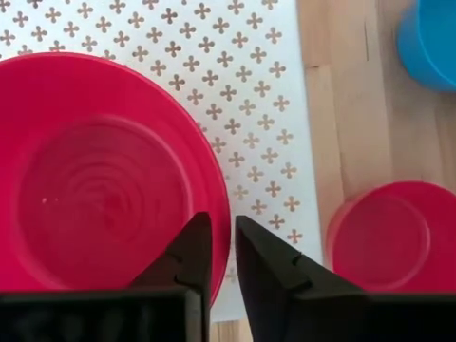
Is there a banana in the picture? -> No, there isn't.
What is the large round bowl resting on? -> The bowl is on a white mat with a pattern of small cross-like shapes.
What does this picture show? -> A dark gripper is over a pinkish-red bowl on a patterned white mat, with a pinkish-red cup and a blue container nearby on a wooden surface.
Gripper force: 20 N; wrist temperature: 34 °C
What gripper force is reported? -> The reported gripper force is 20 N.
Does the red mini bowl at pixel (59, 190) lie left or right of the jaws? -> left
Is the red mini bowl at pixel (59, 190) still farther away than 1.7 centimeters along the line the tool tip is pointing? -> yes
